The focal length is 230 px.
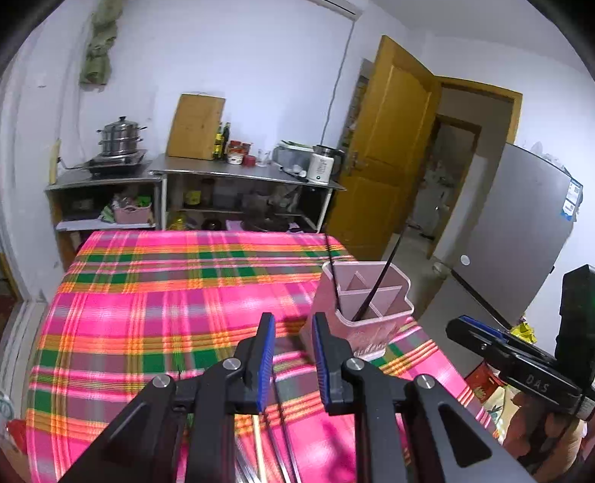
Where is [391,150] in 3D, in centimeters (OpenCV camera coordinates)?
(73.8, -73.0, 163.6)

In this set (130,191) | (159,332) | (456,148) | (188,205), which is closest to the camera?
(159,332)

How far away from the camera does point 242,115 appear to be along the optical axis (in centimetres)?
143.0

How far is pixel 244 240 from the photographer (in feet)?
2.046

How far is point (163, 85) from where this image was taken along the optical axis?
3.571ft

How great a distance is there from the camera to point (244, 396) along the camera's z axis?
0.064 meters

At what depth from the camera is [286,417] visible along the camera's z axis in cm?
23.8

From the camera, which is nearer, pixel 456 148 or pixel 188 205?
pixel 188 205

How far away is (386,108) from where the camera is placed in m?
1.416

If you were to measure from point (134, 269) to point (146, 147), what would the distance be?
129.8 centimetres

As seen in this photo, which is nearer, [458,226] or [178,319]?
[178,319]

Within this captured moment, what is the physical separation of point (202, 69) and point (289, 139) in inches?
33.73

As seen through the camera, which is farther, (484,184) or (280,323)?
(484,184)

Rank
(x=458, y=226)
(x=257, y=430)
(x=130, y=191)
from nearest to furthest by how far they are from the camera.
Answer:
1. (x=257, y=430)
2. (x=130, y=191)
3. (x=458, y=226)

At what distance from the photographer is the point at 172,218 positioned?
4.708ft

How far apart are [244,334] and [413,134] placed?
197.4 centimetres

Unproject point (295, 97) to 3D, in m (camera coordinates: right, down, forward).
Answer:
(-0.011, -1.078, 1.498)

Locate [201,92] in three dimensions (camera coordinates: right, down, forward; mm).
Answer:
(-633, -1012, 1232)

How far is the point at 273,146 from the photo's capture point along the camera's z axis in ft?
5.365

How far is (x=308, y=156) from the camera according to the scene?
59.73 inches

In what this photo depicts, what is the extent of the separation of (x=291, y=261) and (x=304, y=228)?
1.149m

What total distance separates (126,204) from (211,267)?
0.929m

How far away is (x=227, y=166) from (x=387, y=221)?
4.813 ft
